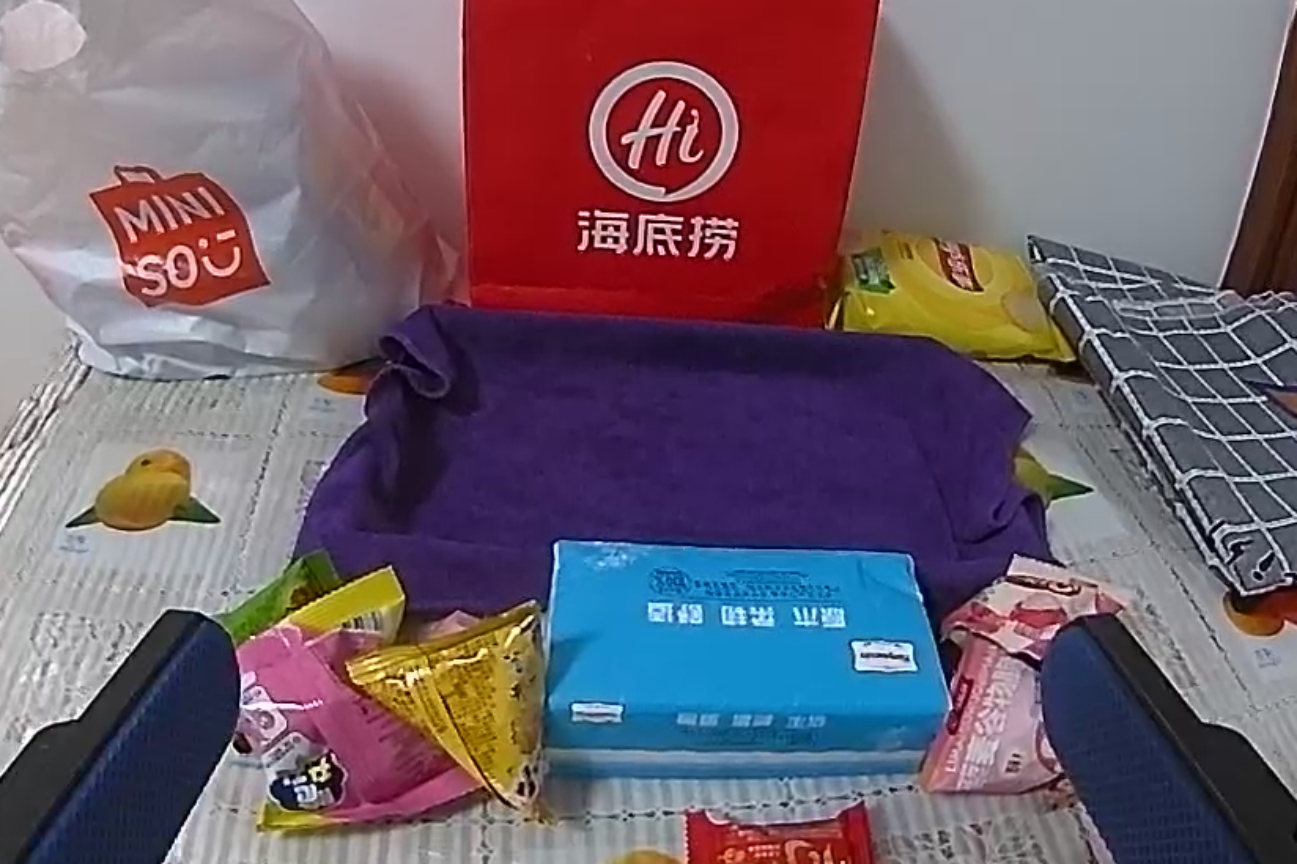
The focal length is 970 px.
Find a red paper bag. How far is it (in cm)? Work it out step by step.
Pixel: (668, 109)
Opposite edges: (464, 15), (874, 38)
Apparent span = sqrt((874 - 464)^2 + (38 - 15)^2) = 411 px
Real span ≈ 22.4 cm
Depth = focal length * real span / apparent span = 970 * 22.4 / 411 = 52.9 cm
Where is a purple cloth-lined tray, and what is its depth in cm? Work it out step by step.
Pixel: (674, 430)
Opposite edges: (331, 460), (1014, 470)
Apparent span = sqrt((1014 - 331)^2 + (470 - 460)^2) = 683 px
Real span ≈ 35.0 cm
Depth = focal length * real span / apparent span = 970 * 35.0 / 683 = 49.7 cm
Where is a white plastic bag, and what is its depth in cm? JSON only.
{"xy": [175, 164], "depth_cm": 46.1}
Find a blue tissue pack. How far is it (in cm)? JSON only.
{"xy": [737, 658], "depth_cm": 34.6}
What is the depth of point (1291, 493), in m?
0.496
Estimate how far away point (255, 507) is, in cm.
47.2
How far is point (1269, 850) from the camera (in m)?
0.061
